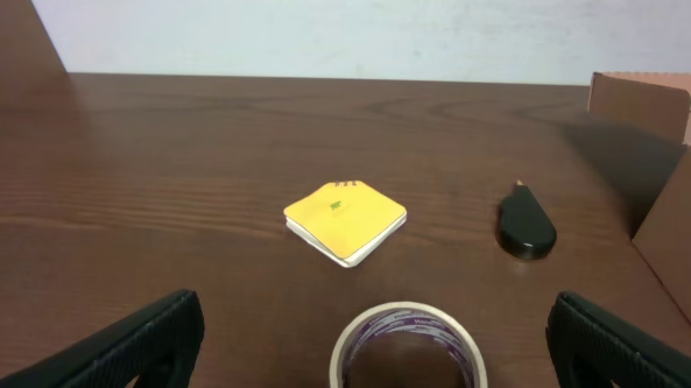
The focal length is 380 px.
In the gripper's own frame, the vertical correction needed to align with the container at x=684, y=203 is 6.5 cm down.
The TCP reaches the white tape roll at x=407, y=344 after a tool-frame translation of 2.4 cm right, 14.0 cm down and 10.9 cm forward.
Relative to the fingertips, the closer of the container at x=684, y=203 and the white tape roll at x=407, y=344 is the white tape roll.
